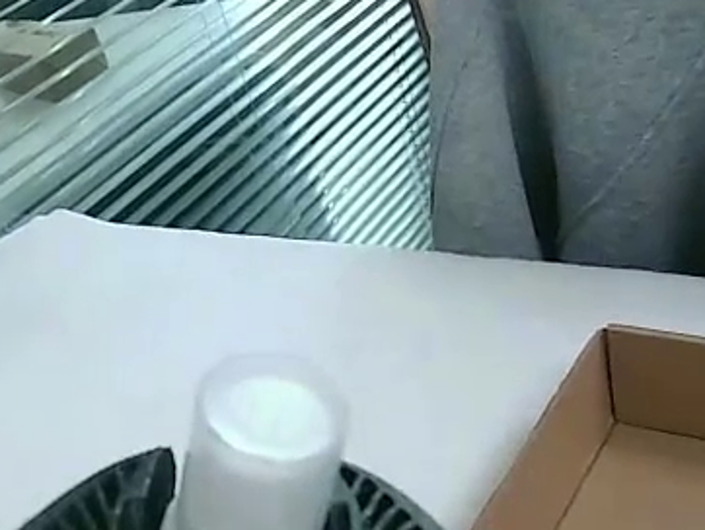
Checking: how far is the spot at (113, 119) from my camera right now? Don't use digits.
Nine hundred sixteen millimetres
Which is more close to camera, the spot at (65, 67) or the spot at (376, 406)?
The spot at (376, 406)
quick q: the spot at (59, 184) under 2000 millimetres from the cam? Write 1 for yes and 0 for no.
1
